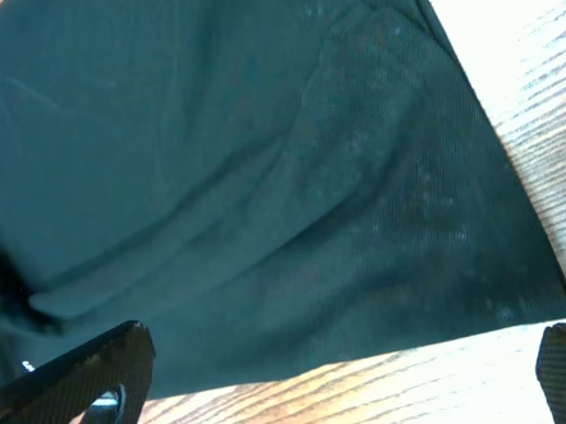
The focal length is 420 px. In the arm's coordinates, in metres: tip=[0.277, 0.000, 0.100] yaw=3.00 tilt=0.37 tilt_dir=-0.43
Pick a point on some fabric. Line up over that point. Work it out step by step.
Fabric: pixel (225, 166)
Where the gripper would land: (428, 196)
Gap right in the picture ≈ -0.113 m
Gap up in the picture ≈ 0.003 m
Picture right, in the arm's axes = (cos(yaw), sin(yaw)) = (cos(3.00), sin(3.00)) = (-0.990, 0.141)
Picture up, in the arm's axes = (-sin(yaw), cos(yaw)) = (-0.141, -0.990)
Move = gap right × picture right + gap up × picture up = -0.113 × (-0.990, 0.141) + 0.003 × (-0.141, -0.990) = (0.111, -0.019) m
New position = tip + move = (0.277, 0.000) + (0.111, -0.019) = (0.388, -0.019) m
Distance to move = √(0.111² + (-0.019)²) = 0.113 m
Lined up already (within 0.02 m)? 0.113 ≥ 0.02, so no
